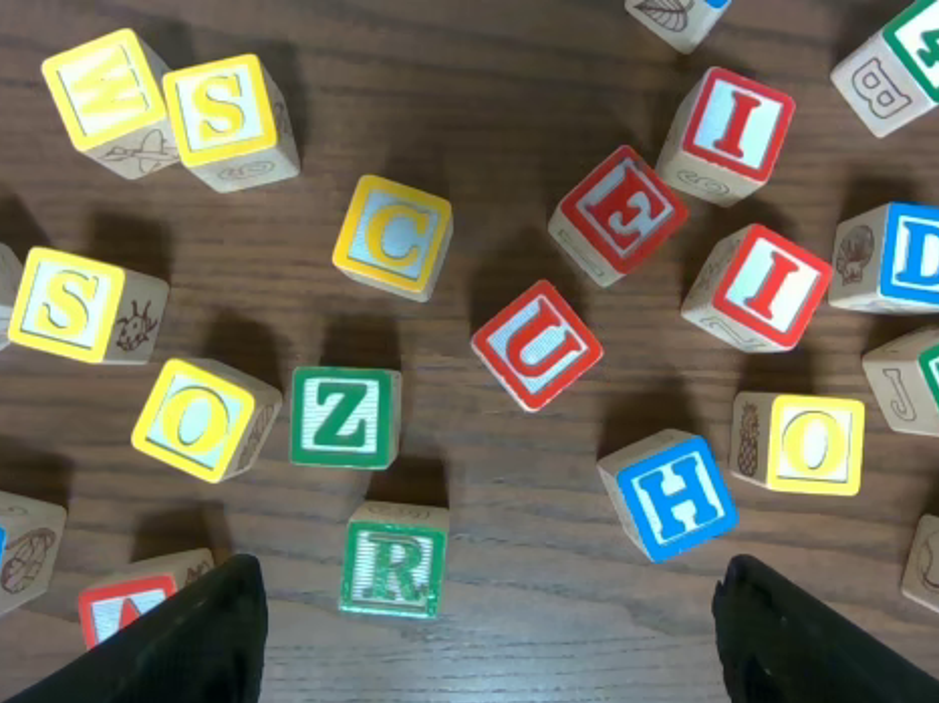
Q: how far ahead along the gripper direction is the yellow cube at x=397, y=224
A: Something like 4.9 inches.
Q: Estimate how far the yellow cube at x=397, y=224 sits to the left or right of the gripper tips.
A: Close to 1.0 inches left.
Q: gripper pushed 2 inches where it points... still short of the blue-lettered cube at x=905, y=244?
A: Yes.
Q: To line the hand up with the blue-lettered cube at x=905, y=244, how far left or right, and how far up or down?
A: Jog 5.2 inches right and 0.7 inches up.
